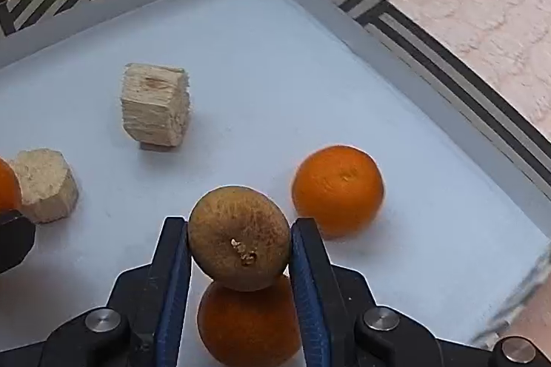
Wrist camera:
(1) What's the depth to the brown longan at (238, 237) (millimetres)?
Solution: 107 mm
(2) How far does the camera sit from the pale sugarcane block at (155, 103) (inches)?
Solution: 6.4 in
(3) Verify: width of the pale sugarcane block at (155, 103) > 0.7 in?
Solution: yes
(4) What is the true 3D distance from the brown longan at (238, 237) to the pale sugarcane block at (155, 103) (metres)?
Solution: 0.072 m
